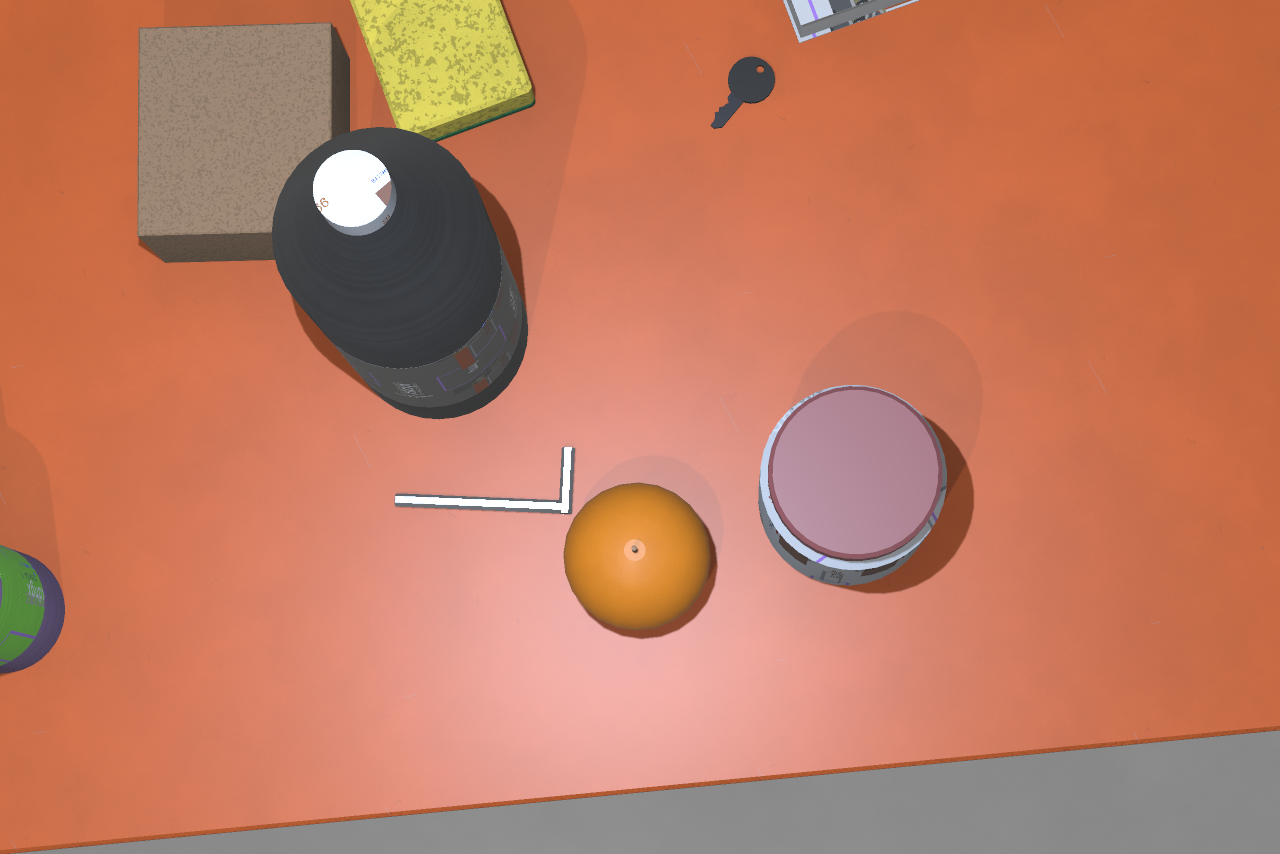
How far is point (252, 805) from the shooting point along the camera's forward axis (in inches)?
51.34

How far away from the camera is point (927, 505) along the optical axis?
3.943ft

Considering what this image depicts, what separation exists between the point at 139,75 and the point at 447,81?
0.148 m

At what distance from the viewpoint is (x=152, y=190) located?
1.281 metres

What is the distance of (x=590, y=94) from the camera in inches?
53.06

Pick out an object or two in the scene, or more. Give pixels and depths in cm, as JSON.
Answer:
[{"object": "jar", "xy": [850, 484], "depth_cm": 120.4}, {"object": "box", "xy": [230, 130], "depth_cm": 128.4}]

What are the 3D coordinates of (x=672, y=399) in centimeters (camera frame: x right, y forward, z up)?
(1.6, 132.5, 1.3)

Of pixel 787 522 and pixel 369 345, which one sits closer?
pixel 369 345

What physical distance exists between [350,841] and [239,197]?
871 mm

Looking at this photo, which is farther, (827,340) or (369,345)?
(827,340)

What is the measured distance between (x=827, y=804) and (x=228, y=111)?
3.044ft

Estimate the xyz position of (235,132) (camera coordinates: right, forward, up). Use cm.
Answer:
(-19.2, 128.3, 14.0)

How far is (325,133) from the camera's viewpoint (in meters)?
1.282

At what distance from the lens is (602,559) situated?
1.253m

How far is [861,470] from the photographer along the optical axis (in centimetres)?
120.5

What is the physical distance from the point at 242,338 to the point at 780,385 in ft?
0.876

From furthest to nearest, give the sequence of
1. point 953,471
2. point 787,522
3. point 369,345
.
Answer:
point 953,471 > point 787,522 > point 369,345

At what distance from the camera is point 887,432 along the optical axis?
1.207 metres
